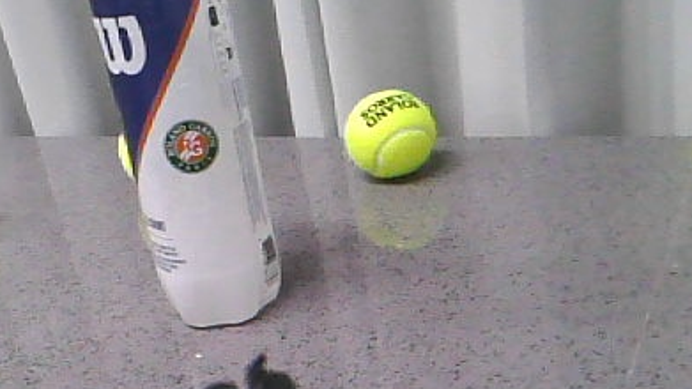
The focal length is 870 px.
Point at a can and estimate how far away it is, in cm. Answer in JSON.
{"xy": [161, 22], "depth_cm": 41.8}
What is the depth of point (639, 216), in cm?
53.1
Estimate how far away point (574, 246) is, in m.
0.514
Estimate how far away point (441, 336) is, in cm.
45.3
